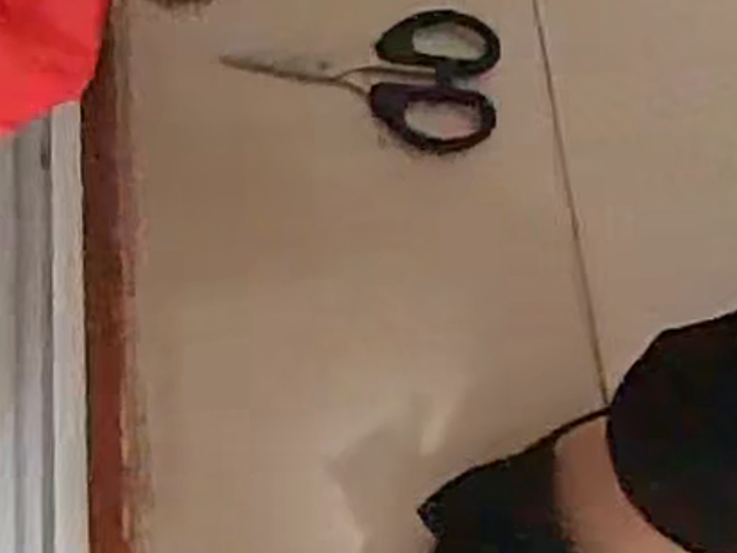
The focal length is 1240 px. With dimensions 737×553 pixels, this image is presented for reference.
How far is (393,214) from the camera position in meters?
0.525

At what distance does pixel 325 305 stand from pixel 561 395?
0.101 m

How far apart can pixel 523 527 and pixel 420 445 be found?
6.2cm

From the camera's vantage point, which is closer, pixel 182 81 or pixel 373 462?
pixel 373 462

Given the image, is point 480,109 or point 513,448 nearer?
point 513,448

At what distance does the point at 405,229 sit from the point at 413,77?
69 millimetres

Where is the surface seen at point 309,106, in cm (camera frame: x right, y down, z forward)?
(-2.5, -7.4, 53.4)

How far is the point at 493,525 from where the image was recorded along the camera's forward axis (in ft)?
1.426

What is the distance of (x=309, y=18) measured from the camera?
1.796 feet

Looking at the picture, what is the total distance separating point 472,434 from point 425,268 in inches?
2.90

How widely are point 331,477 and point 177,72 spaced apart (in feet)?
0.613

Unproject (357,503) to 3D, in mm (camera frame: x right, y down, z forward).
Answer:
(-4, 86, 467)

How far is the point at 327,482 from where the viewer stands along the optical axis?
0.470 meters

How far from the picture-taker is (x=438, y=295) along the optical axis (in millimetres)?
513

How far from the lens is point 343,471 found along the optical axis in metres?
0.472

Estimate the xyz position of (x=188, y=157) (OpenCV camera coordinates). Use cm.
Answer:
(-7.6, -5.0, 51.5)

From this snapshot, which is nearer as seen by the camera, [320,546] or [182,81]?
[320,546]

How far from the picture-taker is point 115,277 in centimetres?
49.0

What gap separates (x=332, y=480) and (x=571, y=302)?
126 millimetres

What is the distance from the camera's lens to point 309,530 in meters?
0.463

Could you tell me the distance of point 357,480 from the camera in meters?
0.472
